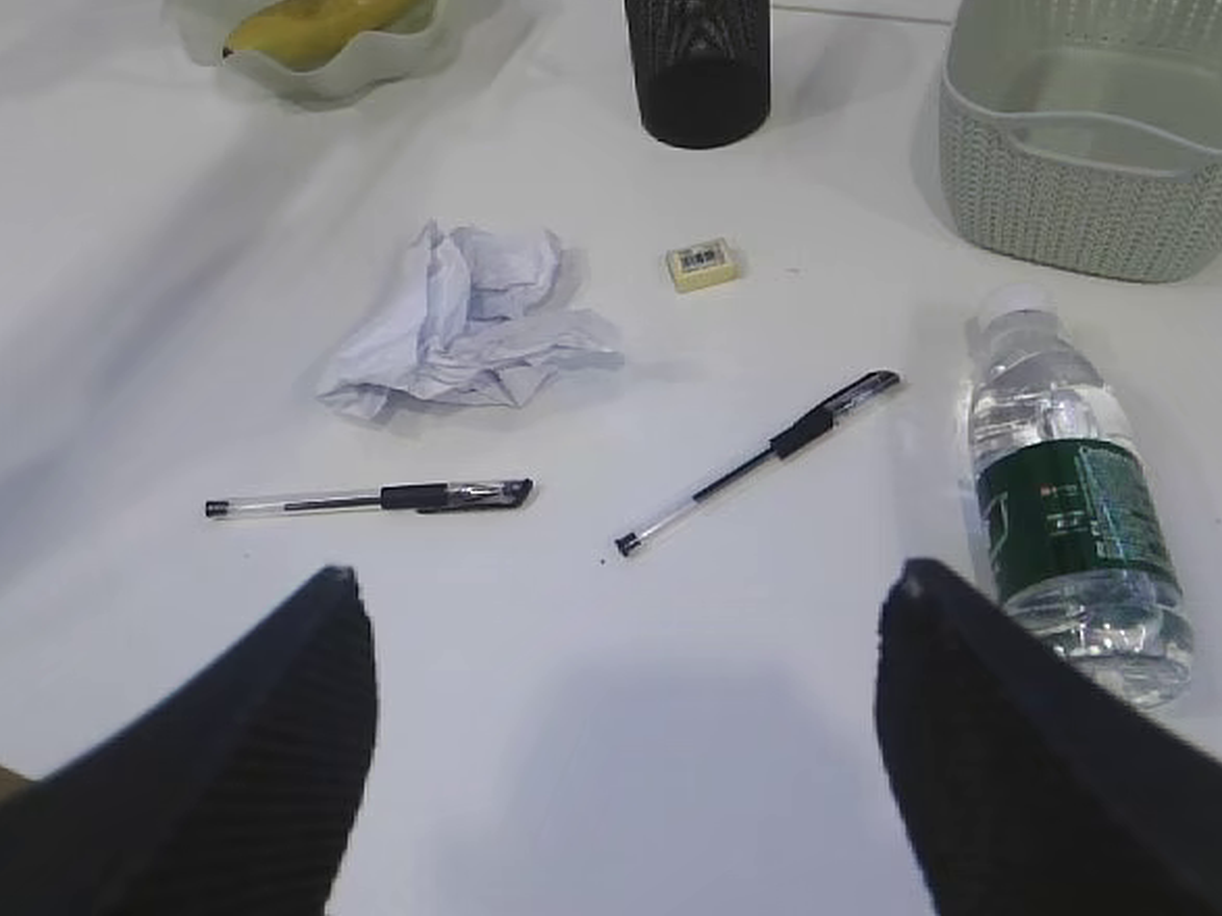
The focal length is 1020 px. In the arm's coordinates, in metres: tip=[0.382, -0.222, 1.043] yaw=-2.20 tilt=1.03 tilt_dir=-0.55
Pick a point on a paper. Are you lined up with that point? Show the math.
Paper: pixel (469, 334)
Where the gripper would land, going straight down: (718, 901)
Offset right in the image ≈ -0.095 m
Offset up in the image ≈ 0.231 m
Image right, in the arm's axes = (cos(yaw), sin(yaw)) = (cos(-2.20), sin(-2.20)) = (-0.589, -0.808)
Image up, in the arm's axes = (-sin(yaw), cos(yaw)) = (0.808, -0.589)
Move = offset right × image right + offset up × image up = -0.095 × (-0.589, -0.808) + 0.231 × (0.808, -0.589) = (0.243, -0.059) m
Goal = tip + move = (0.382, -0.222) + (0.243, -0.059) = (0.625, -0.281) m
Distance to move = √(0.243² + (-0.059)²) = 0.250 m
Lined up (within 0.02 m)? 0.250 ≥ 0.02, so no
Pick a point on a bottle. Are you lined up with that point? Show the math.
Bottle: pixel (1079, 561)
Where the gripper would land, going straight down: (718, 901)
Offset right in the image ≈ 0.130 m
Offset up in the image ≈ 0.091 m
Image right, in the arm's axes = (cos(yaw), sin(yaw)) = (cos(-2.20), sin(-2.20)) = (-0.589, -0.808)
Image up, in the arm's axes = (-sin(yaw), cos(yaw)) = (0.808, -0.589)
Move = offset right × image right + offset up × image up = 0.130 × (-0.589, -0.808) + 0.091 × (0.808, -0.589) = (-0.003, -0.159) m
Goal = tip + move = (0.382, -0.222) + (-0.003, -0.159) = (0.379, -0.381) m
Distance to move = √((-0.003)² + (-0.159)²) = 0.159 m
Lined up (within 0.02 m)? 0.159 ≥ 0.02, so no
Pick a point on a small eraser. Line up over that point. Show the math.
Small eraser: pixel (700, 265)
Where the gripper would land, going straight down: (718, 901)
Offset right in the image ≈ 0.012 m
Offset up in the image ≈ 0.293 m
Image right, in the arm's axes = (cos(yaw), sin(yaw)) = (cos(-2.20), sin(-2.20)) = (-0.589, -0.808)
Image up, in the arm's axes = (-sin(yaw), cos(yaw)) = (0.808, -0.589)
Move = offset right × image right + offset up × image up = 0.012 × (-0.589, -0.808) + 0.293 × (0.808, -0.589) = (0.230, -0.182) m
Goal = tip + move = (0.382, -0.222) + (0.230, -0.182) = (0.612, -0.404) m
Distance to move = √(0.230² + (-0.182)²) = 0.293 m
Lined up before moving (within 0.02 m)? 0.293 ≥ 0.02, so no
